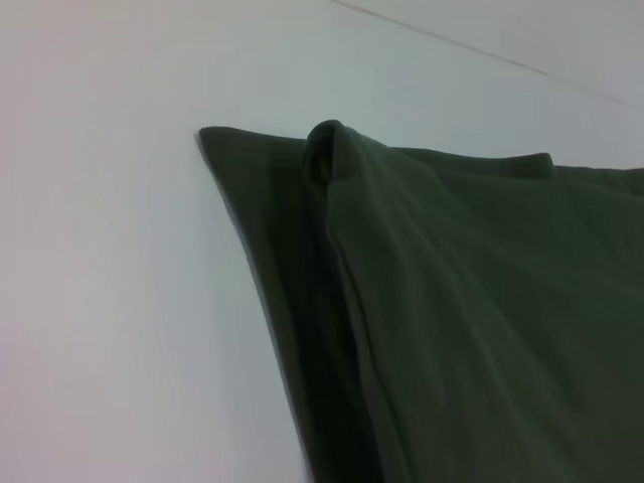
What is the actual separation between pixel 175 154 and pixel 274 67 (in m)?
0.095

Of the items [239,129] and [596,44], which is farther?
[596,44]

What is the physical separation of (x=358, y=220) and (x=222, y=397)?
91mm

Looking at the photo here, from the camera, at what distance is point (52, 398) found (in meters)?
0.183

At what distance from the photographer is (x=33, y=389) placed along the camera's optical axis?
0.182 meters

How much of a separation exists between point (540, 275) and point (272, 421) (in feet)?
0.616

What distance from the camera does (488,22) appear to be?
0.505 meters

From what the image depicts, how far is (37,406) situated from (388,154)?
0.206 meters

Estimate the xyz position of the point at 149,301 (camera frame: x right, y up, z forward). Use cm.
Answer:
(-5.8, -2.0, 21.5)

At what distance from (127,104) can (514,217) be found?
0.221m

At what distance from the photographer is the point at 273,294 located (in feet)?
0.794

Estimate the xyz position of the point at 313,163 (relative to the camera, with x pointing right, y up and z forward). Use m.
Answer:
(-0.001, 0.037, 0.279)

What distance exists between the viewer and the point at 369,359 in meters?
0.234

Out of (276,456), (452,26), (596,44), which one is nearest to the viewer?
(276,456)

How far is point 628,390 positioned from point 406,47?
24.8 centimetres

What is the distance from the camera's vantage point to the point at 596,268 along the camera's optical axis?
1.214 feet

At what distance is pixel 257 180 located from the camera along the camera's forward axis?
0.890 ft

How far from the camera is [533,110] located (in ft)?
1.496

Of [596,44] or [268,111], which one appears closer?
[268,111]

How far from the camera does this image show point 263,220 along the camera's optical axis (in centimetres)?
26.0

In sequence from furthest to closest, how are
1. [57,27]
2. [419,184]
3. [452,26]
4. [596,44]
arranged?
[596,44], [452,26], [419,184], [57,27]

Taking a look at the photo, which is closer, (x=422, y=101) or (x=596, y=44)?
(x=422, y=101)

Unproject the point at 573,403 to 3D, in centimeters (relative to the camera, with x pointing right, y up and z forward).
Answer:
(12.1, -7.4, 29.0)
